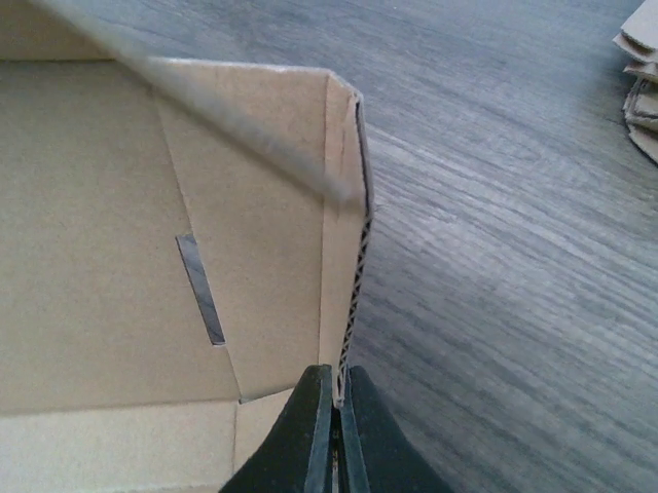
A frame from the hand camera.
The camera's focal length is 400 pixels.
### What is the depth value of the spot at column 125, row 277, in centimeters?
Maybe 9.8 centimeters.

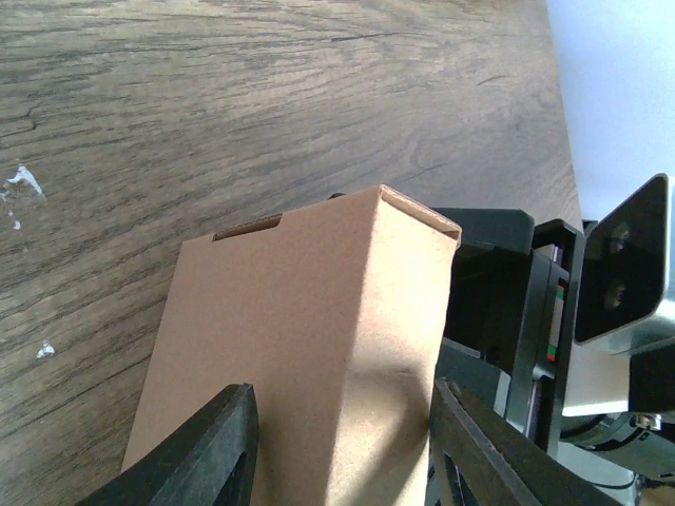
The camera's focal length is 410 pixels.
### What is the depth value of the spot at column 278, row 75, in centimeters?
Maybe 23.2 centimeters.

